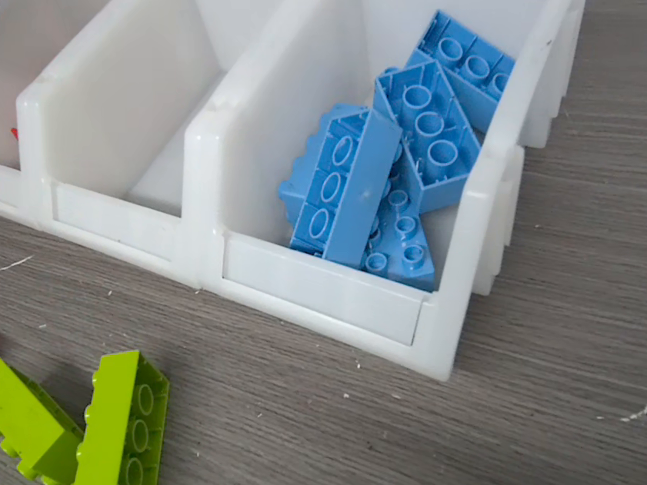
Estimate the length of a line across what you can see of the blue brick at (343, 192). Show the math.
Physical span ≈ 6.1 cm
Edge pixels: (323, 256), (371, 110)
Span in pixels = √((371 − 323)² + (256 − 110)²) = 154 px
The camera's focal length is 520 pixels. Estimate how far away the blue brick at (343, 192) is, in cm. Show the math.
Distance from the camera = focal length × physical span ÷ span in pixels = 520 × 6.1 ÷ 154 = 20.6 cm
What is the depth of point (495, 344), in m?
0.221
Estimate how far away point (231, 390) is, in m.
0.243
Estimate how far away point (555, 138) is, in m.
0.274
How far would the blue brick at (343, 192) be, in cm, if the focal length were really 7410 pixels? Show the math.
Distance from the camera = focal length × physical span ÷ span in pixels = 7410 × 6.1 ÷ 154 = 293.5 cm
